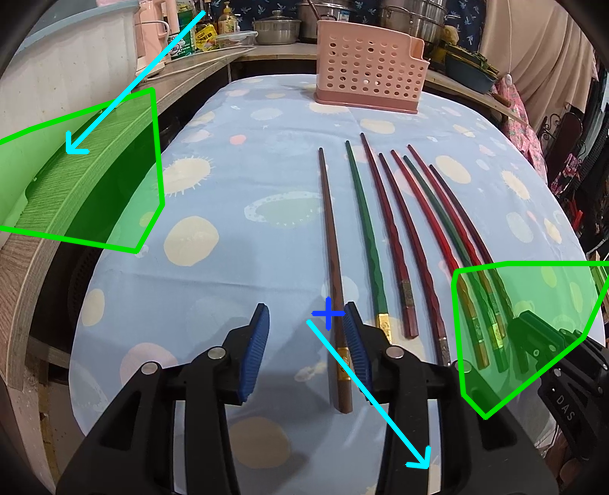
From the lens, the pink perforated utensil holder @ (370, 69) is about 27.2 centimeters away.
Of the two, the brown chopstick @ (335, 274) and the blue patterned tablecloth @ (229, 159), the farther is the blue patterned tablecloth.
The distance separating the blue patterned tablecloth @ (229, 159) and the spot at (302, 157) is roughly 7.7 centimeters.
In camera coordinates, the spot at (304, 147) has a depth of 24.2 centimeters.
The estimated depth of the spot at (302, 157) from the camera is 23.0 centimeters.
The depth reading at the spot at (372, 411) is 10.6 centimeters.
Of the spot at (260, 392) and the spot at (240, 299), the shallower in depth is the spot at (260, 392).
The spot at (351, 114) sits 30.2 centimeters from the camera.
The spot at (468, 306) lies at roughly 13.8 centimeters from the camera.
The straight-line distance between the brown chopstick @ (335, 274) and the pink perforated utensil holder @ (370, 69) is 32.3 centimeters.
